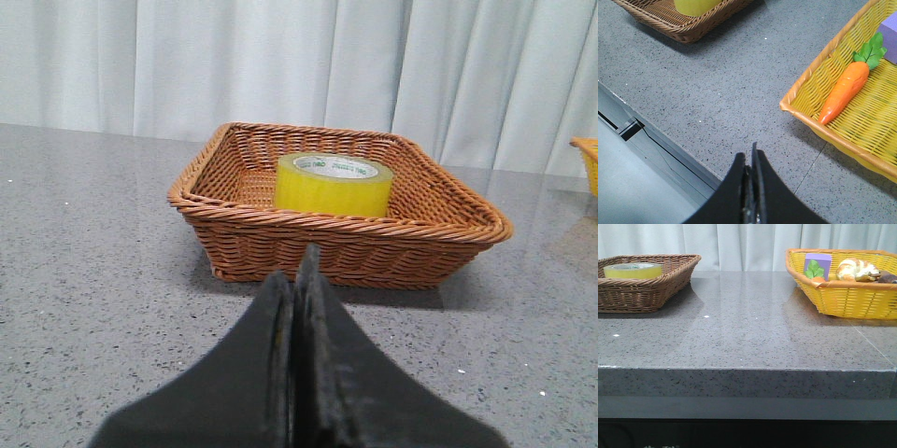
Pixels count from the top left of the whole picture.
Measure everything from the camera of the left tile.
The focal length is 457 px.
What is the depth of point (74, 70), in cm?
73.9
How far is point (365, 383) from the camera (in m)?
0.07
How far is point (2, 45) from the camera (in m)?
0.72
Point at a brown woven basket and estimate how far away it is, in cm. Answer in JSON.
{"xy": [234, 217], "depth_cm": 28.7}
